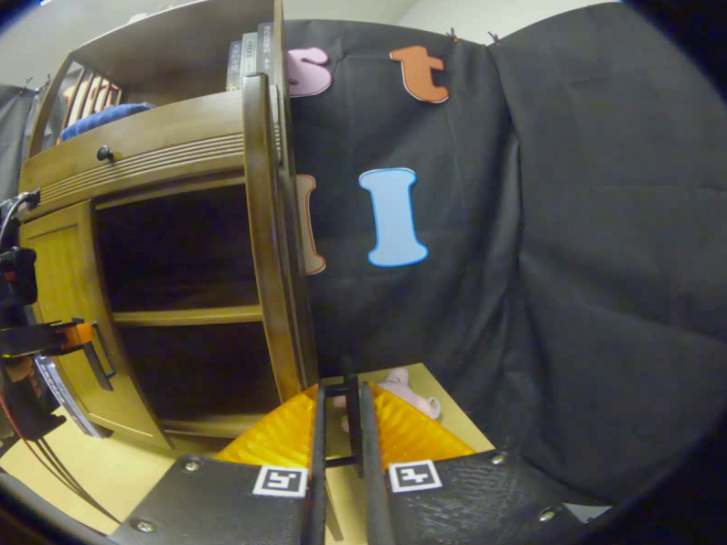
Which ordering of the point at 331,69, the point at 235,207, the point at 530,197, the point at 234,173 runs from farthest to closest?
the point at 530,197, the point at 331,69, the point at 235,207, the point at 234,173

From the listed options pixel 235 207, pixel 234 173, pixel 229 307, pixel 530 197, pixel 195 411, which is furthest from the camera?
pixel 530 197

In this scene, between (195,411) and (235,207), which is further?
(235,207)

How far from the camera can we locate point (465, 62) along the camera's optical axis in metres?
0.790

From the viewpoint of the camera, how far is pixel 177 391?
1.886 feet

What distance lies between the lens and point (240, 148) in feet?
1.106

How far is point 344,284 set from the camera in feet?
2.835

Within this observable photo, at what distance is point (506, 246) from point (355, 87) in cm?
78.8

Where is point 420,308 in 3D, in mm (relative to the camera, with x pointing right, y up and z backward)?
(183, -131, -923)

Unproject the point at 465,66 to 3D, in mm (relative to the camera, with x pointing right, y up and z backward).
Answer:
(414, 868, -794)

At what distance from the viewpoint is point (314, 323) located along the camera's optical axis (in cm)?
87.0

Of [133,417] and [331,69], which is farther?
[331,69]

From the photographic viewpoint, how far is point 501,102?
0.838m

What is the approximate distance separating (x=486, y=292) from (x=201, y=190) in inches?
36.60

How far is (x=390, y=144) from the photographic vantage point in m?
0.814

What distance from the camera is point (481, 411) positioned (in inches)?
43.29

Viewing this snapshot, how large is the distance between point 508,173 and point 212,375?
3.908 feet

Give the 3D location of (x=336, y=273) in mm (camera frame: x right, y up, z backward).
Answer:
(-80, -5, -856)

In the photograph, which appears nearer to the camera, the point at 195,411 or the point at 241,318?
the point at 241,318

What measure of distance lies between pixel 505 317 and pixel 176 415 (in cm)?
110.2

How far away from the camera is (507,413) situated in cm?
102.1

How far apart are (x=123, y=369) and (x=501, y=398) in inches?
51.36

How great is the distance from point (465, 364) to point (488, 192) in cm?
70.4
